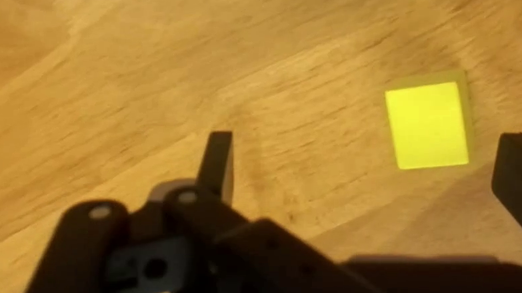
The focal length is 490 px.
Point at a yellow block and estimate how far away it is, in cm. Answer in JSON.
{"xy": [429, 125], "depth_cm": 19.3}
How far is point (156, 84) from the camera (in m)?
0.254
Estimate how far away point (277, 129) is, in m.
0.242
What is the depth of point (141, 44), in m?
0.252
